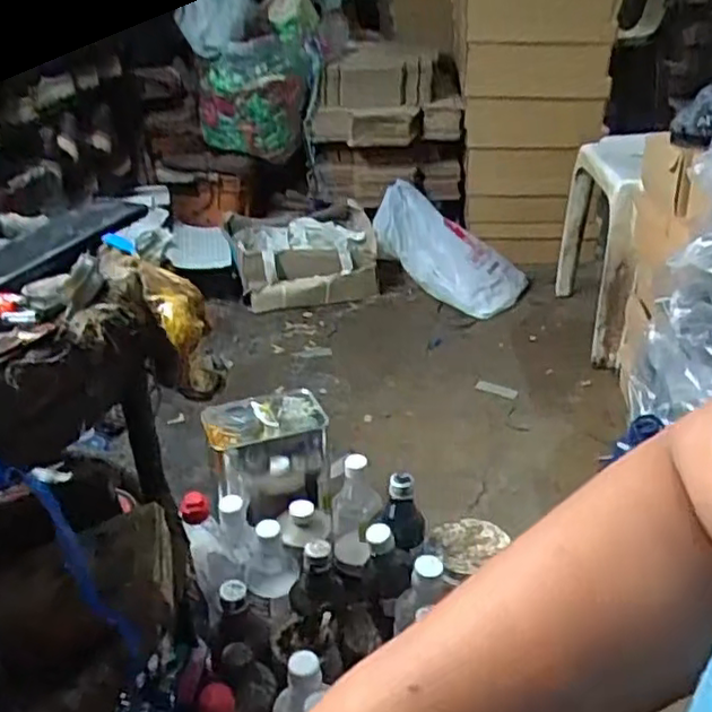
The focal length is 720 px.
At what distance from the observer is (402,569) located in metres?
0.856

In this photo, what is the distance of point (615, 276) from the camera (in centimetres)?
137.4

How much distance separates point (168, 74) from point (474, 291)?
902mm

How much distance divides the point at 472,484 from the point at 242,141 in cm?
104.9

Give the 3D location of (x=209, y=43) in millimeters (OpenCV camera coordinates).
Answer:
(-343, -732, 1690)

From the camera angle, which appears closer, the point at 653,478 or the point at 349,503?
the point at 653,478

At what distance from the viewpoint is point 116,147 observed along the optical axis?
1.651m

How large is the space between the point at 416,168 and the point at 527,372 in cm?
61.6

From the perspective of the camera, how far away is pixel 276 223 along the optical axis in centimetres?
177.6

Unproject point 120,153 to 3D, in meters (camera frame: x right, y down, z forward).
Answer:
(-0.540, -0.465, 1.654)

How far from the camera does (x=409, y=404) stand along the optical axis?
1366 mm

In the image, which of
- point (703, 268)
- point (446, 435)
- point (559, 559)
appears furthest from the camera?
point (446, 435)

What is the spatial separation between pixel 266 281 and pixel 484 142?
64.4 centimetres

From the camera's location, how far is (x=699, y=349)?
2.624ft

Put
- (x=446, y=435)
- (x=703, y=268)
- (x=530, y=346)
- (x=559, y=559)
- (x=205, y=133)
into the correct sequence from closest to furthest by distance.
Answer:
(x=559, y=559), (x=703, y=268), (x=446, y=435), (x=530, y=346), (x=205, y=133)

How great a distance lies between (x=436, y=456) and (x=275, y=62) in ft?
3.325

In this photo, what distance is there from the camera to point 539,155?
5.938 ft

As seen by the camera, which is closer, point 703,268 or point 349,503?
point 703,268

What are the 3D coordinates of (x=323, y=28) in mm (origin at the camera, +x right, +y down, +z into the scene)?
(-78, -795, 1753)

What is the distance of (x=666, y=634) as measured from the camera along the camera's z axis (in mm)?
271

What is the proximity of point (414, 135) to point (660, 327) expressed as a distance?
0.985 m

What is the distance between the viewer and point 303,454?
1.050 metres
